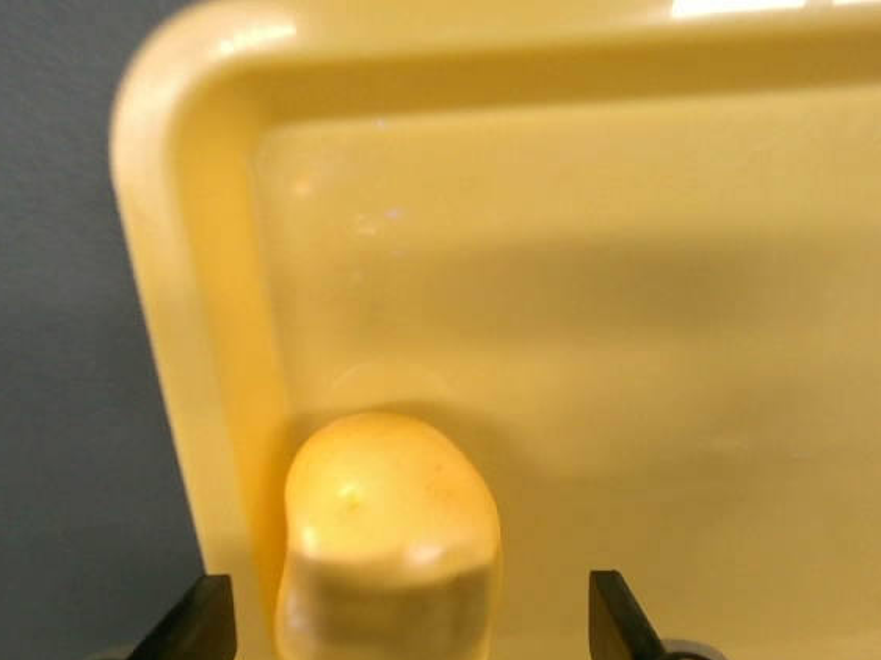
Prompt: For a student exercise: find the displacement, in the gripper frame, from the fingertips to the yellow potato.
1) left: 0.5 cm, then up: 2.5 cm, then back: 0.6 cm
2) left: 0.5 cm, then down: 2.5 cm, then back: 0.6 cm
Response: 1

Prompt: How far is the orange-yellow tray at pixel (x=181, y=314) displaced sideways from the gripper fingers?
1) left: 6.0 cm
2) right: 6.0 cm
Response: 1

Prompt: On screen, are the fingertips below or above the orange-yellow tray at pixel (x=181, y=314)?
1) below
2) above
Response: 1

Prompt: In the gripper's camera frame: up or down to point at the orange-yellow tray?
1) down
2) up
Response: 2

